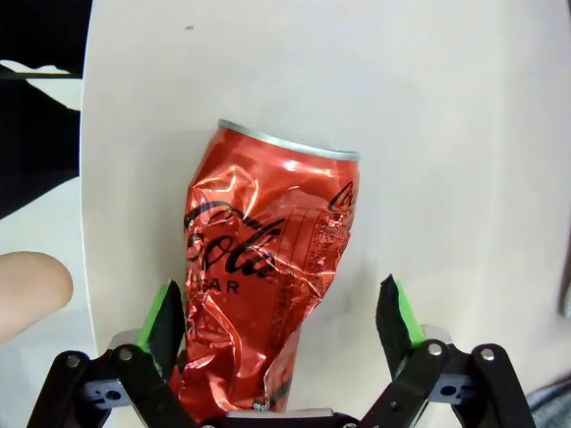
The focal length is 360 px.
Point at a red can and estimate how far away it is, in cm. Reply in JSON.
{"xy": [267, 251], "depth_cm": 10.5}
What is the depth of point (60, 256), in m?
1.040
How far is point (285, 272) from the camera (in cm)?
10.7
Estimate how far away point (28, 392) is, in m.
1.126
